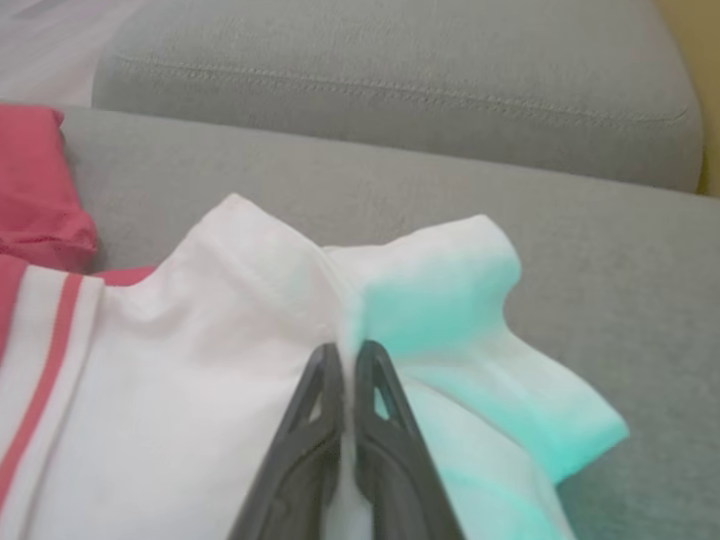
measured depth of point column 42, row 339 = 0.128 m
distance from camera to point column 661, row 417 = 0.139 m
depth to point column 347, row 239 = 0.195 m
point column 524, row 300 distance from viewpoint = 0.173 m
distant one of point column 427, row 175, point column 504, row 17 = point column 504, row 17
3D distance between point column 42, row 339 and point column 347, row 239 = 0.109 m
